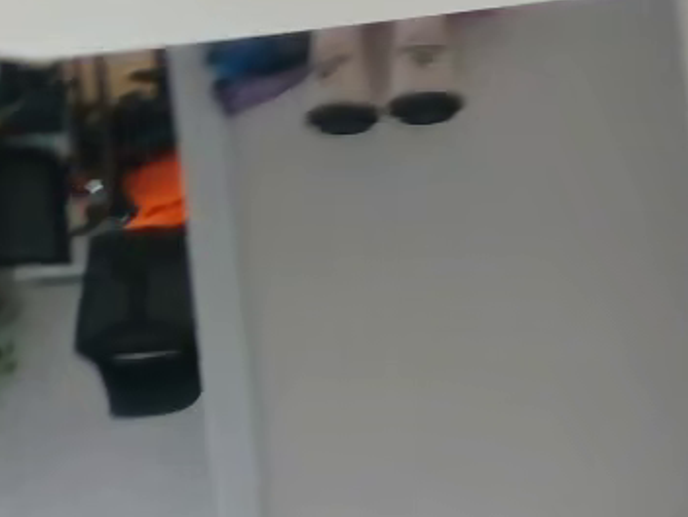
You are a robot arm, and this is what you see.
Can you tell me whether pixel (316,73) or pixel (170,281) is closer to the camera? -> pixel (316,73)
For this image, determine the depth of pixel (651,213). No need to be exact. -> 1.3 m or so.
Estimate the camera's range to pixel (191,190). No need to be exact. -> The depth is 1.4 m.
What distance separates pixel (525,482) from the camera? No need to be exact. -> About 1.3 m from the camera.
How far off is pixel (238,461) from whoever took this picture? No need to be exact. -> Maybe 1.3 m.
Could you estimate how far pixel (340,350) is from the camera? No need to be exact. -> Estimated at 1.3 m.
